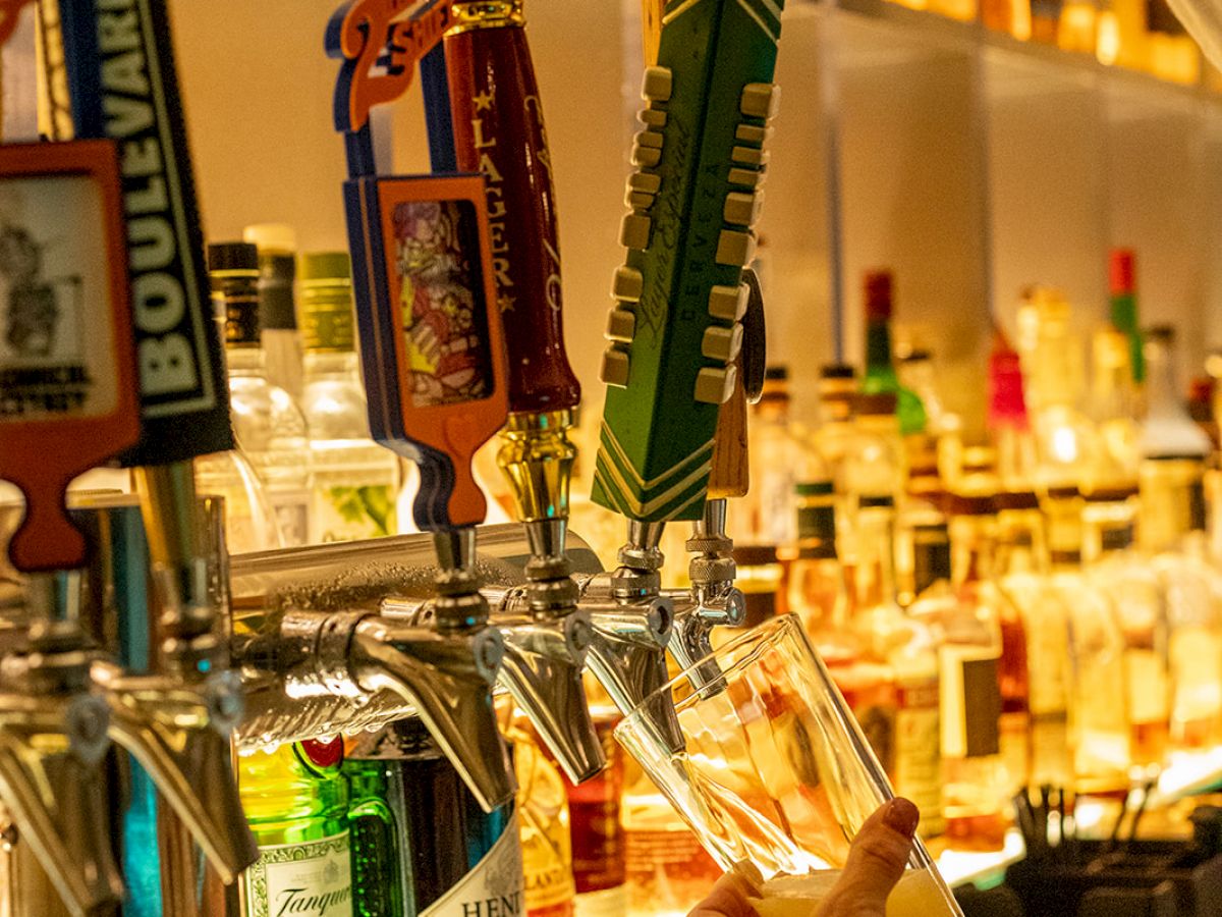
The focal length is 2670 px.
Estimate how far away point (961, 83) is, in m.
2.484
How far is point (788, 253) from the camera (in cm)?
233.5
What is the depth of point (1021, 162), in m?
2.900
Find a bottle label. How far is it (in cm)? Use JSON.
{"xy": [921, 750], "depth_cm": 205.0}
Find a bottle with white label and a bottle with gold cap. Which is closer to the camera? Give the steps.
Bottle with white label: at (969, 680), depth ≈ 217.0 cm
Bottle with gold cap: at (340, 414), depth ≈ 167.5 cm
Comparison: 167.5 < 217.0
Closer to the camera: bottle with gold cap
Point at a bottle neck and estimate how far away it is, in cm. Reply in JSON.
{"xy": [874, 558], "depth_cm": 216.2}
